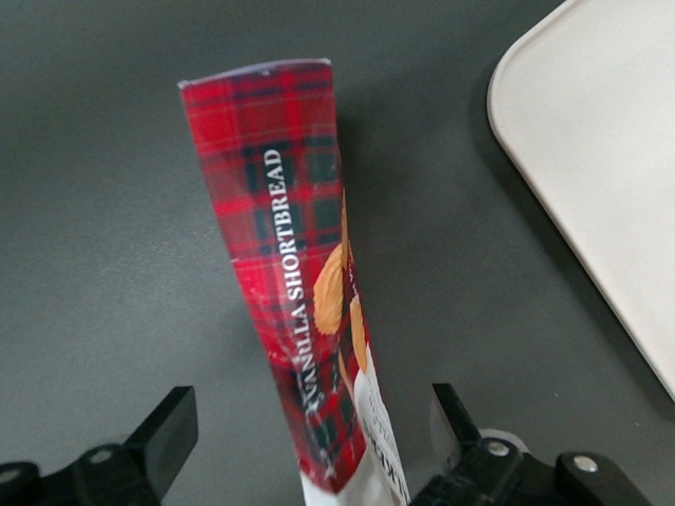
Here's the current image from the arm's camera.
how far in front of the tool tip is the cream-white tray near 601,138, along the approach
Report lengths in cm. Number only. 7.3
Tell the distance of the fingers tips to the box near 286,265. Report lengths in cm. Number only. 7.5
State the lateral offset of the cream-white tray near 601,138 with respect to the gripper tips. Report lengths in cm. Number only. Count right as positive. 15.3
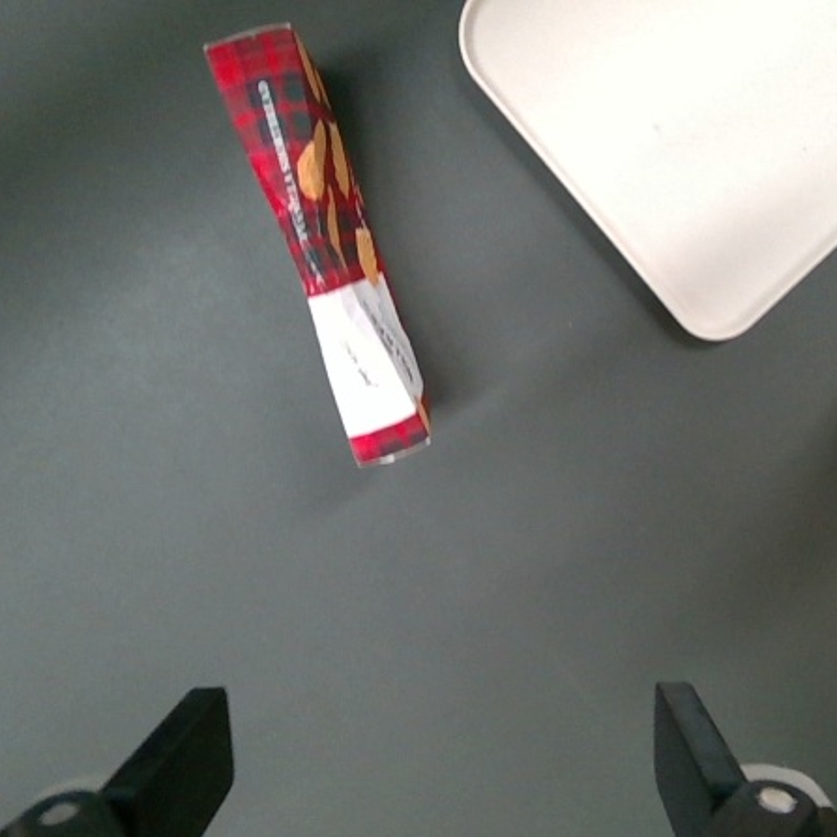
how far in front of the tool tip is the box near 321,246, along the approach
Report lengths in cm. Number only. 20.7
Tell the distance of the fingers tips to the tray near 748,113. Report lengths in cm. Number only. 43.2
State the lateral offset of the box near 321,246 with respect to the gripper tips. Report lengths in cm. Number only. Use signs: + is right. -6.8
